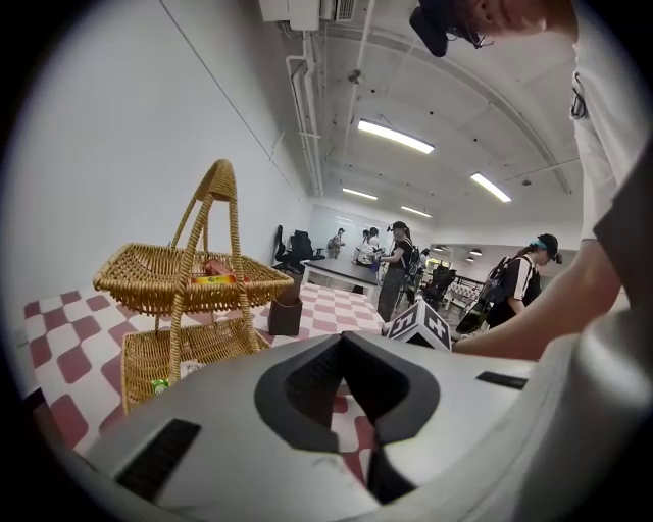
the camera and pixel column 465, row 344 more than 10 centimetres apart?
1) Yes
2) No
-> 1
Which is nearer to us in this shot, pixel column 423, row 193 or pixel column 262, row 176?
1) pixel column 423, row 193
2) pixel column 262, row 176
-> 2
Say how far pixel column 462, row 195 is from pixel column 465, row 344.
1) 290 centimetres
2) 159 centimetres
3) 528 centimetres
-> 3
